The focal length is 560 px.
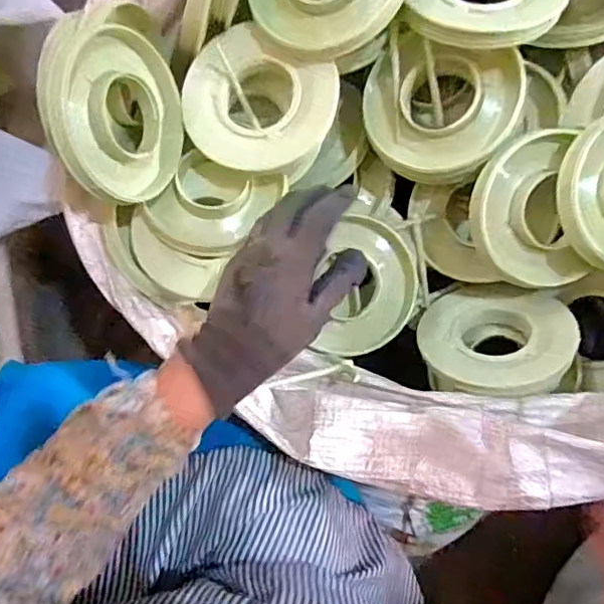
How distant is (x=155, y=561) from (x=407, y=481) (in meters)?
0.22

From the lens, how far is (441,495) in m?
0.45

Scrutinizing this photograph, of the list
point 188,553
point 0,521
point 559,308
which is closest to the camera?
point 0,521

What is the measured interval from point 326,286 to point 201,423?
12.5cm

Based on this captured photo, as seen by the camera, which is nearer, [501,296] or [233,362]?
[233,362]

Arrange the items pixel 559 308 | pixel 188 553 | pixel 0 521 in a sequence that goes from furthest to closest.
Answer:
pixel 559 308 → pixel 188 553 → pixel 0 521

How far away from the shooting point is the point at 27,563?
303 millimetres

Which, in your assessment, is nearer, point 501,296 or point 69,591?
point 69,591

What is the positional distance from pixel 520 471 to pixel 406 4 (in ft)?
1.25

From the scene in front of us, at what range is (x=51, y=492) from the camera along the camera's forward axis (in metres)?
0.32

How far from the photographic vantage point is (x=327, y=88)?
0.48m

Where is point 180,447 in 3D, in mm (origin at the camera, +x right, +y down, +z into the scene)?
(-79, 94, 347)

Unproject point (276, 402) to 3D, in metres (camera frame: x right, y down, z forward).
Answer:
(-0.024, 0.088, 0.479)

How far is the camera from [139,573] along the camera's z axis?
45.3 cm

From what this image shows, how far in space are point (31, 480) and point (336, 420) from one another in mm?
233

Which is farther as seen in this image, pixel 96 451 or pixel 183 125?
pixel 183 125

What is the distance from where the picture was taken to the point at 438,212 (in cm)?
55.3

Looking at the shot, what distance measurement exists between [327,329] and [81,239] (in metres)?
0.24

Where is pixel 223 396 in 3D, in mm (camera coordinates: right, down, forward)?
(-53, 62, 359)

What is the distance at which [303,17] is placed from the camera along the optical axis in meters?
0.48

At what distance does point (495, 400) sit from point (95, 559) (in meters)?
0.34

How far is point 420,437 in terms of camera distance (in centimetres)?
46.0

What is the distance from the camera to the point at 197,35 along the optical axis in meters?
0.47
